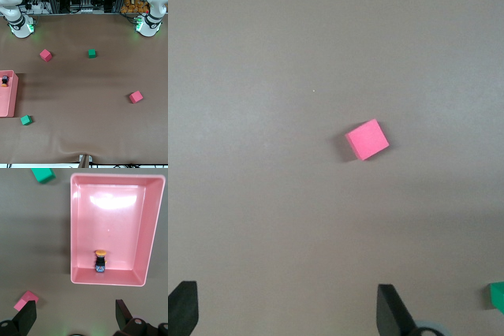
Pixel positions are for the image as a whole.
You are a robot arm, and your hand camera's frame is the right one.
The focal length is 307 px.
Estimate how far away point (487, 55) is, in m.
0.61
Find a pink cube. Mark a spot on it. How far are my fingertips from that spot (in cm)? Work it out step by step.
Where the fingertips would meet: pixel (287, 301), depth ≈ 16.4 cm
Pink cube: pixel (367, 139), depth ≈ 58.6 cm
Ahead = object depth − fingertip depth = 58.6 − 16.4 = 42.2 cm
Right of the fingertips ≈ 12.7 cm
Down from the fingertips ≈ -15.1 cm
Total distance = √(ahead² + right² + down²) = √(42.2² + 12.7² + (-15.1)²) = 46.6 cm
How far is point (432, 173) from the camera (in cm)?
65.0
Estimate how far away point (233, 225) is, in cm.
68.1
